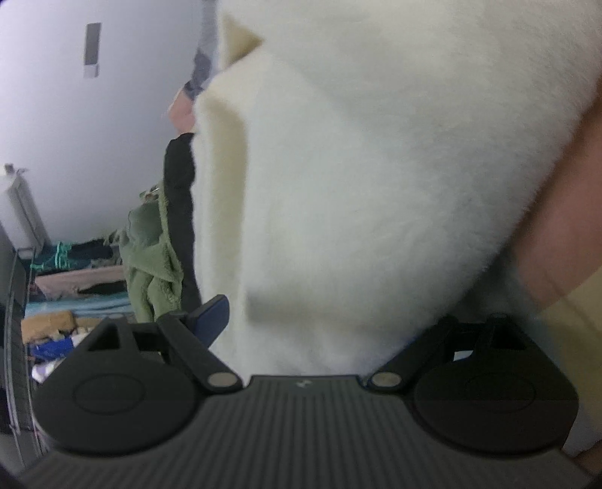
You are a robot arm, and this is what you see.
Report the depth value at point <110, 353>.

As far as I can tell, point <110, 353> is 0.06 m from the camera.

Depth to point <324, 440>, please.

From the viewpoint of this photo, point <324, 440> is 0.04 m away.

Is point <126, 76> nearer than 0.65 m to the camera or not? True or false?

False.

